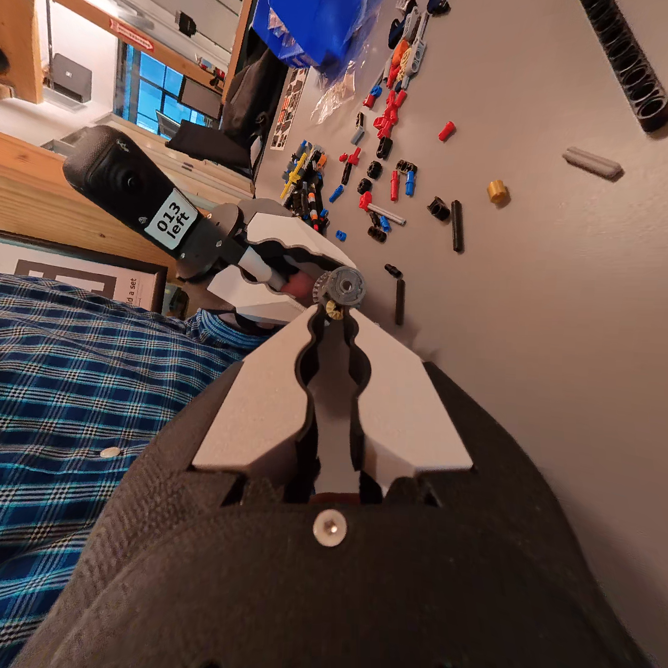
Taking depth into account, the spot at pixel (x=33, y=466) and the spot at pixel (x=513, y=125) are 32.4 cm apart.
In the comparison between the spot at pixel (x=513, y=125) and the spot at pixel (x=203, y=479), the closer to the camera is the spot at pixel (x=203, y=479).
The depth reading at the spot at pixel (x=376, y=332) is 10.9 cm.
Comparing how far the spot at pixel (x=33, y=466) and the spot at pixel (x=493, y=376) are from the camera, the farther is the spot at pixel (x=33, y=466).
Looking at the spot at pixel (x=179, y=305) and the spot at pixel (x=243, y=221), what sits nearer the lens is the spot at pixel (x=243, y=221).
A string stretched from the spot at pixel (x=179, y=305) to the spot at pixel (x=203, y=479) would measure 115.2 cm.
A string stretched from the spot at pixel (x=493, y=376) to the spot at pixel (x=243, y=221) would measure 19.7 cm.
